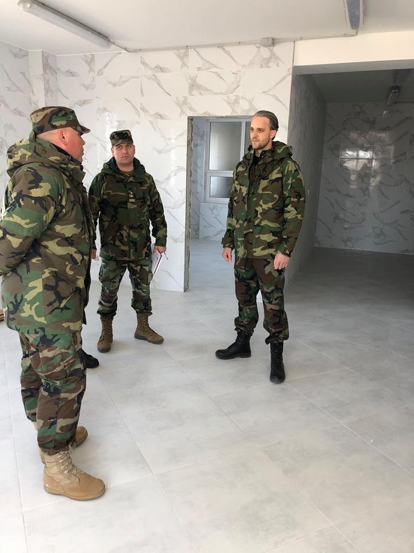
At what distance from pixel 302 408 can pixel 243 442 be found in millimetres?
516

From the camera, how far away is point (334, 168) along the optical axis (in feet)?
26.8

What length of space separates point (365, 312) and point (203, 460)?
2917mm

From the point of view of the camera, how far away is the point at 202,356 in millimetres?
3193

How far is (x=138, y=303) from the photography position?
3377 mm

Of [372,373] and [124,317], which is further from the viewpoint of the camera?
[124,317]

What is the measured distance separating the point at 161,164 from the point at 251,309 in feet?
8.07

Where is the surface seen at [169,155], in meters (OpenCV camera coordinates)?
(-0.41, -1.35, 4.75)

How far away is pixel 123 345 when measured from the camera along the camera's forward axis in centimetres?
335

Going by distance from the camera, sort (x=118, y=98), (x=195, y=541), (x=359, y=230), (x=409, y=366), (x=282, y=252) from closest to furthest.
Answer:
(x=195, y=541), (x=282, y=252), (x=409, y=366), (x=118, y=98), (x=359, y=230)

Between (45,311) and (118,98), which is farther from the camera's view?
(118,98)

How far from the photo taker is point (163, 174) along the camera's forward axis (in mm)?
4812

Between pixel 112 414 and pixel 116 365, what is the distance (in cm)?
63

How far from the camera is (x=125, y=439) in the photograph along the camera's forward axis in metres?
2.18

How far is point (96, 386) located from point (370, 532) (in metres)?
1.72

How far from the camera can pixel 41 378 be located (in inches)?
74.5

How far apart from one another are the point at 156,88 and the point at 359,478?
418 cm

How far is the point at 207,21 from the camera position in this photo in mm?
3615

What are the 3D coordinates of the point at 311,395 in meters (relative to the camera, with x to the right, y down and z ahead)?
(0.66, 0.75, 2.69)

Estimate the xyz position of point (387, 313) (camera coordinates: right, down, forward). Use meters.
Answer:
(1.86, 0.38, 4.41)

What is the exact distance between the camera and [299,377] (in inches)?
115

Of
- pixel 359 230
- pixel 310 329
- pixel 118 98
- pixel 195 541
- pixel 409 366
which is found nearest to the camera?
pixel 195 541

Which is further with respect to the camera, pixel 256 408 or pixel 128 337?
pixel 128 337
